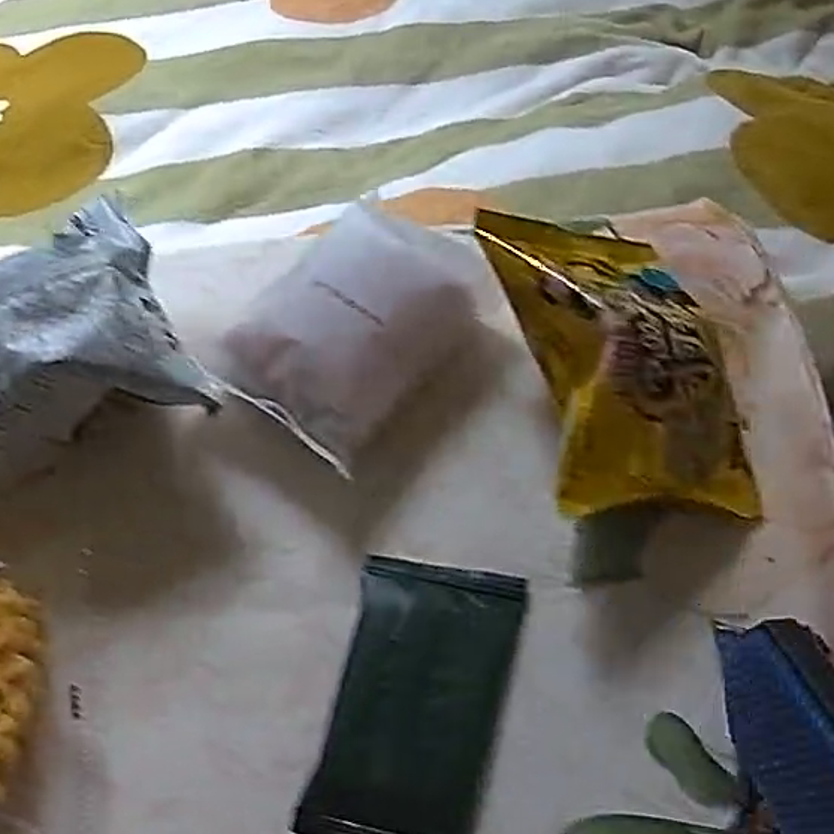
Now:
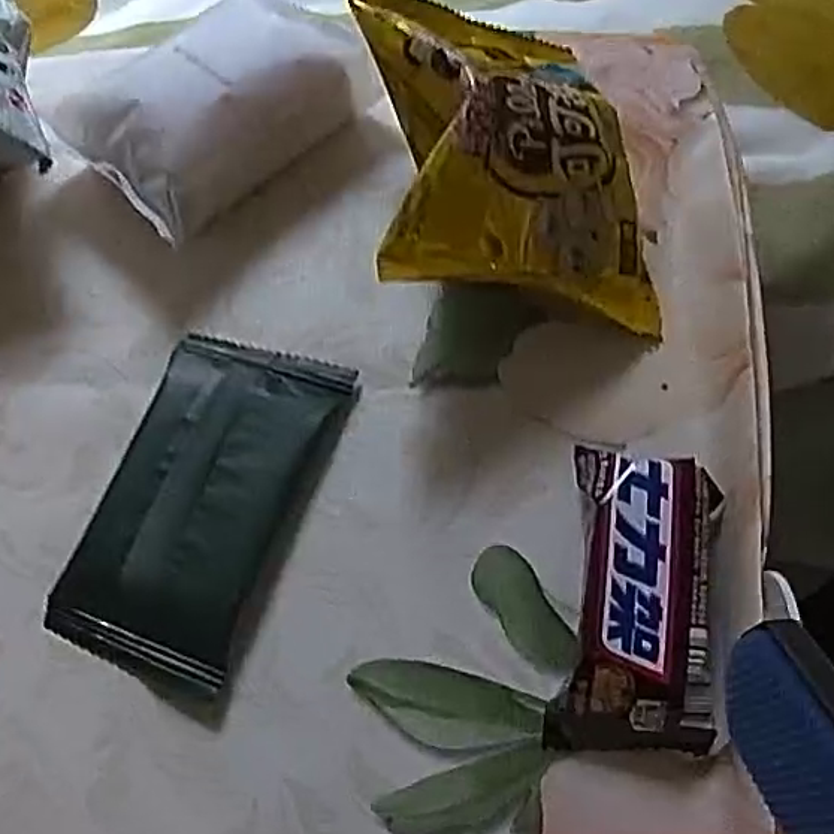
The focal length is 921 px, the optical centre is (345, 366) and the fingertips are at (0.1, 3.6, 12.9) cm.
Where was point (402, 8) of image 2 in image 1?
[524, 237]
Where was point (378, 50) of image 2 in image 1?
[509, 281]
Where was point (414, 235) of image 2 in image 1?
[582, 472]
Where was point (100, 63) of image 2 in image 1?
[204, 265]
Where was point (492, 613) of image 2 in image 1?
[665, 767]
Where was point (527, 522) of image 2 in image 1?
[682, 690]
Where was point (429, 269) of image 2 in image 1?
[596, 501]
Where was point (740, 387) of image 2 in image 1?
out of view
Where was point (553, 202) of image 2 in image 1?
[678, 420]
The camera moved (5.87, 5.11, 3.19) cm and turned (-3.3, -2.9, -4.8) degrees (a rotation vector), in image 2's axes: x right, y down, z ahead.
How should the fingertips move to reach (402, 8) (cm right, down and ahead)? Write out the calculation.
In image 1: (524, 237)
Lens distortion: too large to triangulate
Depth ~ 25.6 cm
Right of the camera ~ 1.7 cm
Down from the camera ~ -10.6 cm
From the fingertips = (right, down, depth) - fingertips = (1.7, -10.6, 25.6) - (0.1, 3.6, 12.9) = (1.6, -14.2, 12.7) cm
Between the fingers? no
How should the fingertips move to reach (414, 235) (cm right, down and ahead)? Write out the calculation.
In image 1: (582, 472)
Lens distortion: small
With the camera's turn undone = (582, 472) rotated by (3.3, 2.9, 4.8) degrees = (623, 441)
Parallax in x = 623 - 414 = 209 px
Pixels from centre = 623 - 345 = 278 px
Depth = (focal length * move right - pixels from centre * move ahead) / parallax = (921 * 5.87 - 278 * 3.19) / 209 = (5406.27 - 886.82) / 209 = 4519.45 / 209 = 21.6 cm
Right of the camera = (x - centre x) * depth / focal length = (414 - 345) * 21.6 / 921 = 1.6 cm
Down from the camera = (y - centre y) * depth / focal length = (235 - 366) * 21.6 / 921 = -3.1 cm
From the fingertips = (right, down, depth) - fingertips = (1.6, -3.1, 21.6) - (0.1, 3.6, 12.9) = (1.5, -6.7, 8.7) cm
Between the fingers? no
